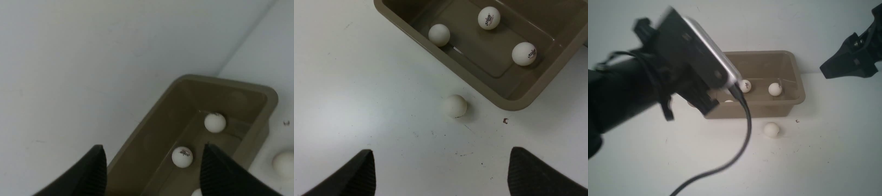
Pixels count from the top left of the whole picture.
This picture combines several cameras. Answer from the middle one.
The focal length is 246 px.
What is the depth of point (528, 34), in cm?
47.2
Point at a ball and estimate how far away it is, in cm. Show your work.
Position in the image: (455, 105)
Edges: (444, 113), (464, 99)
Size in the image = √((464 - 444)² + (113 - 99)²) = 24 px
Actual size ≈ 4.1 cm
Distance from the camera = focal length · actual size / size in the image = 246 · 4.1 / 24 = 42.0 cm
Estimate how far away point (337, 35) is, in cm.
50.2
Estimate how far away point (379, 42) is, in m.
0.491
